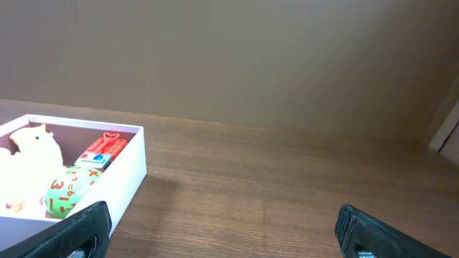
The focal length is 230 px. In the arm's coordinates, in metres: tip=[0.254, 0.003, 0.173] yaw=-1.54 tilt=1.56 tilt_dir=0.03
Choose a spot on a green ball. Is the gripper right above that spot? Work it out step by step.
Green ball: pixel (69, 187)
Spot straight below the gripper: below the picture
Offset right in the picture ≈ -0.157 m
Offset up in the picture ≈ 0.121 m
Picture right, in the arm's axes = (cos(yaw), sin(yaw)) = (cos(-1.54), sin(-1.54)) = (0.031, -1.000)
Picture up, in the arm's axes = (-sin(yaw), cos(yaw)) = (1.000, 0.031)
Move = offset right · picture right + offset up · picture up = -0.157 · (0.031, -1.000) + 0.121 · (1.000, 0.031) = (0.116, 0.161) m
Goal = tip + move = (0.254, 0.003) + (0.116, 0.161) = (0.370, 0.164) m
Distance to move = √(0.116² + 0.161²) = 0.198 m
Lined up (within 0.02 m)? 0.198 ≥ 0.02, so no
